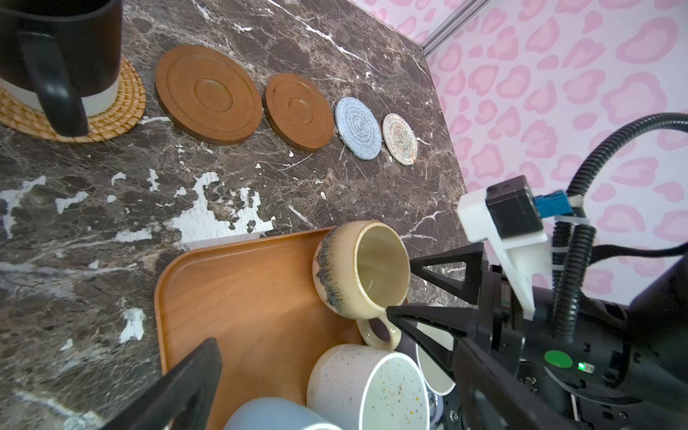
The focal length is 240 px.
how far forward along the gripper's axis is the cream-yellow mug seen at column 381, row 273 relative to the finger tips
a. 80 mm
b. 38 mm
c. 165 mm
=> c
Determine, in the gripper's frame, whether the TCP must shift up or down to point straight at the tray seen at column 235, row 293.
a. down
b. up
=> a
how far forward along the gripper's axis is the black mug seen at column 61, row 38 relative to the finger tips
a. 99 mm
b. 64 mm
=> a
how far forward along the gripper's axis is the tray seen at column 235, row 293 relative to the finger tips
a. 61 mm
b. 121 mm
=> b
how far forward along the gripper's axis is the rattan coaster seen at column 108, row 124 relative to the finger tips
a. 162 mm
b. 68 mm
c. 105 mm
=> a
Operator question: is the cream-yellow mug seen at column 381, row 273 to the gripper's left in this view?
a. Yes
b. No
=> b
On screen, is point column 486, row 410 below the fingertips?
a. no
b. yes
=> b
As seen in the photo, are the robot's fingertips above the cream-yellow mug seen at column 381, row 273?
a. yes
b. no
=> b
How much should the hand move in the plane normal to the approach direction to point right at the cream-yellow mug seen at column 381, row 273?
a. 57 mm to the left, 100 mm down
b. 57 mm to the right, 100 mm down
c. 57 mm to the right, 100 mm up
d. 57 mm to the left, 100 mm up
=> b
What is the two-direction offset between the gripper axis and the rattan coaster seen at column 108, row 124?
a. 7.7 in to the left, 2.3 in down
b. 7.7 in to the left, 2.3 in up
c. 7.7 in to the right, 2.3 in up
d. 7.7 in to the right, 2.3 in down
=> b
